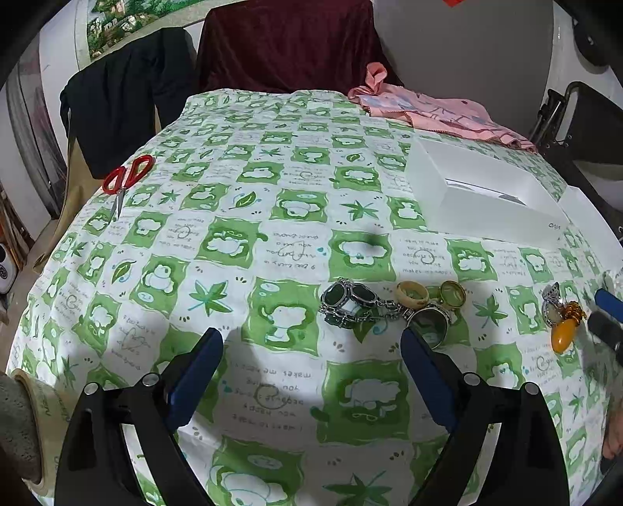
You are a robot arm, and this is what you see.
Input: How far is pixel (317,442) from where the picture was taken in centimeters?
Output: 9.1
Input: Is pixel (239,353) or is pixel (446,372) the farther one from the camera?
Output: pixel (239,353)
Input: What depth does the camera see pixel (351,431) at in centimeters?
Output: 9.4
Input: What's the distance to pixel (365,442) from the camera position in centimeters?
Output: 9.0
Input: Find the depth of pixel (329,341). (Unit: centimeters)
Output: 12.4
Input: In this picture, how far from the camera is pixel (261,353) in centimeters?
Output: 11.9
